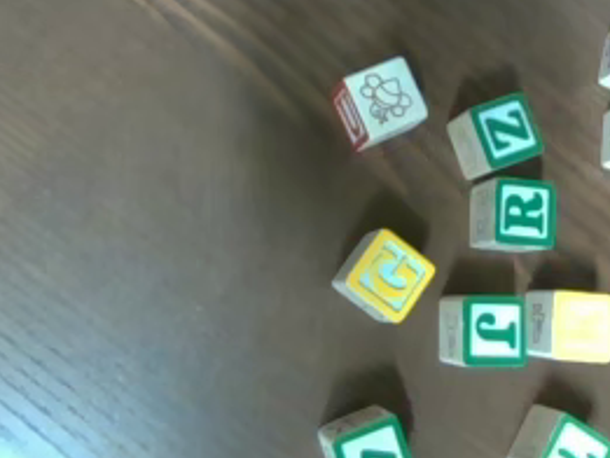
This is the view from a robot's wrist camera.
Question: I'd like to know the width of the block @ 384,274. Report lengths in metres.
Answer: 0.034 m

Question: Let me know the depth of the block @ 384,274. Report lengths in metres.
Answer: 0.323 m

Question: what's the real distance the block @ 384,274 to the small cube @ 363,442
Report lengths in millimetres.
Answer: 69 mm

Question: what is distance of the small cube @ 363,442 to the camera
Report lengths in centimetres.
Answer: 31.0 cm

